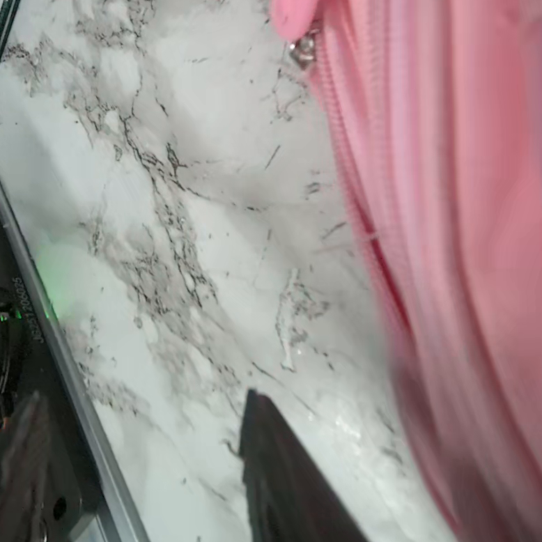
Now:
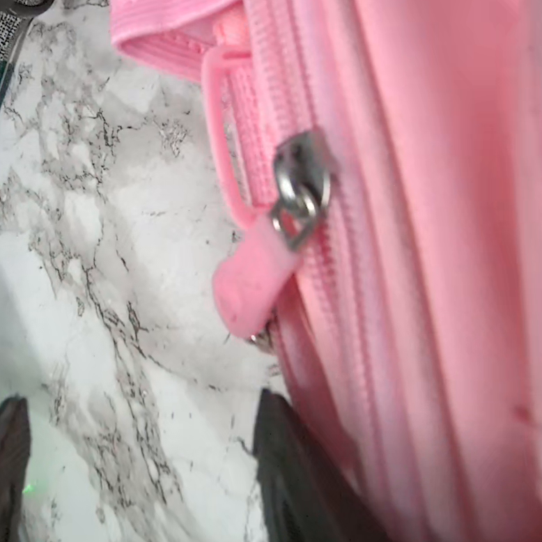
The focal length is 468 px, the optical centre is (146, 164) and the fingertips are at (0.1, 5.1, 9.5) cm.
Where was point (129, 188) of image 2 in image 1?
[170, 39]
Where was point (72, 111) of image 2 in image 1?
out of view
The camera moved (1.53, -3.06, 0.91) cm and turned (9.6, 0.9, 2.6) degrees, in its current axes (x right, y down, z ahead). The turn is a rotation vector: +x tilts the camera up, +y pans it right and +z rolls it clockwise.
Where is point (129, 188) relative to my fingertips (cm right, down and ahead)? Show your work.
In image 1: (170, 39)
Lens distortion: small, but non-square pixels can throw off triangulation
Depth ≈ 23.8 cm
Right of the camera = (x − centre x) × depth / focal length = (129 − 146) × 23.8 / 468 = -0.9 cm
Down from the camera = (y − centre y) × depth / focal length = (188 − 164) × 23.8 / 468 = 1.2 cm
From the fingertips = (right, down, depth) − fingertips = (-0.9, 1.2, 23.8) − (0.1, 5.1, 9.5) = (-1.0, -3.9, 14.3) cm
Would the fingertips close on that exact spot? no
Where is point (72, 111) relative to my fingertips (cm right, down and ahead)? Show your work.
In image 1: out of view, so can't triangulate
Depth ≈ 30.3 cm
Right of the camera ≈ -4.8 cm
Down from the camera ≈ -3.2 cm
From the fingertips = (right, down, depth) − fingertips = (-4.8, -3.2, 30.3) − (0.1, 5.1, 9.5) = (-4.9, -8.3, 20.8) cm
Would the fingertips close on that exact spot? no
